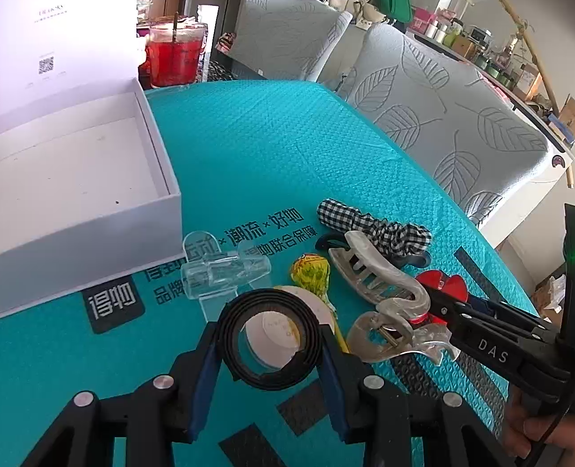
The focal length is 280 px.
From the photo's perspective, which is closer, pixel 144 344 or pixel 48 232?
pixel 48 232

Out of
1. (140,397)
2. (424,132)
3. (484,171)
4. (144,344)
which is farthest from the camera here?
(424,132)

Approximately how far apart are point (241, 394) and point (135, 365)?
63mm

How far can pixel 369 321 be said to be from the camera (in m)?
0.163

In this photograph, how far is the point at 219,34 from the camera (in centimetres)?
237.3

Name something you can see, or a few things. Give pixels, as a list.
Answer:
- clamped black ring [268, 341]

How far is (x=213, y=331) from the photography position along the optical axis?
0.100 m

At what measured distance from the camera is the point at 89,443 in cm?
3.9

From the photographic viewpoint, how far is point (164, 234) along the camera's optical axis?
0.504 ft

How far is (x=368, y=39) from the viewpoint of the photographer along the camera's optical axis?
449mm

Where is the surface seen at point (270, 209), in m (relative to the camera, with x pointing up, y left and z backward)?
(0.020, 0.014, -0.229)

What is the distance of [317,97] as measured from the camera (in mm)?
390

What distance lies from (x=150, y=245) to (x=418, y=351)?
0.591 feet

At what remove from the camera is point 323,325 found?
10.6 centimetres

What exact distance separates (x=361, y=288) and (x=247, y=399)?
0.352ft

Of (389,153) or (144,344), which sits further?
(389,153)

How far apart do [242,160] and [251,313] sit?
7.54 inches

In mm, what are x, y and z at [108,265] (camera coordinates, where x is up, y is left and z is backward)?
(-18, 110, -143)
